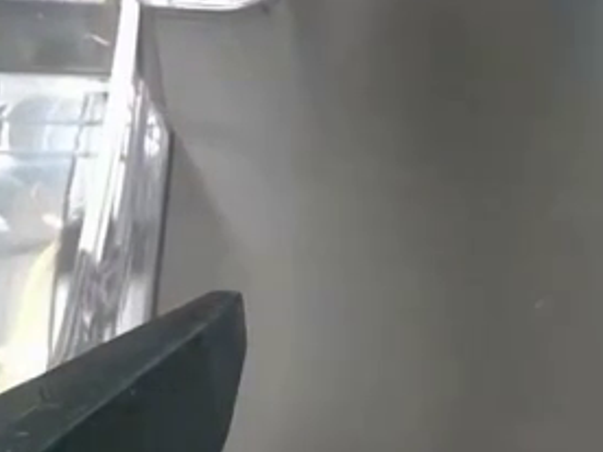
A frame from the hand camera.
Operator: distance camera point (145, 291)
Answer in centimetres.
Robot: It's about 25.8 centimetres away.
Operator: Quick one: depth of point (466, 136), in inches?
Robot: About 10.9 inches.
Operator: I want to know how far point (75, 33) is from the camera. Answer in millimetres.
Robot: Roughly 301 millimetres.
